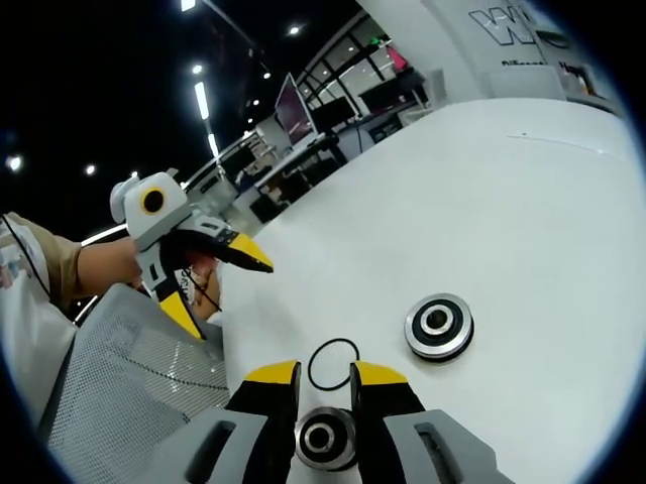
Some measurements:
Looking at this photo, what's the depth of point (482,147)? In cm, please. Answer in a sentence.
From where the picture was taken, point (482,147) is about 25.4 centimetres away.
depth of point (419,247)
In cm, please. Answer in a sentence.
From where the picture was taken, point (419,247) is about 18.6 centimetres away.
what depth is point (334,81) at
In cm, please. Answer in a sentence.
In camera coordinates, point (334,81) has a depth of 283.7 centimetres.
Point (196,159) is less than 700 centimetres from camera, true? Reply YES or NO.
YES
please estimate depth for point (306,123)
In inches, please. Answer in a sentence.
Point (306,123) has a depth from the camera of 22.3 inches.
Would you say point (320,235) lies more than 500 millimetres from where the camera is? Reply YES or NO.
NO
